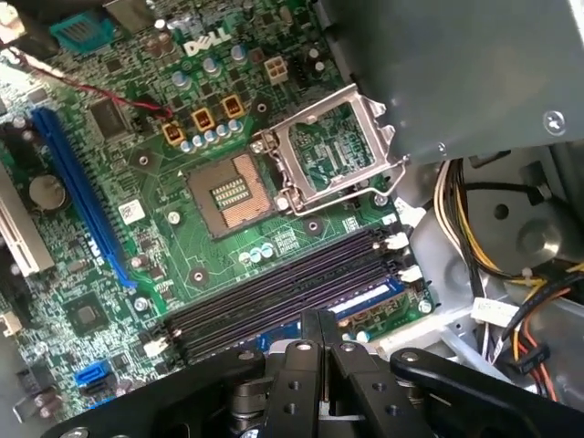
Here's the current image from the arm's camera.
(1) What's the grasp width for the processor socket located at 234,192?
Solution: roughly 40 millimeters
(2) What is the Euclidean distance between the green motherboard located at 155,264 and the processor socket located at 234,192?
Solution: roughly 64 millimeters
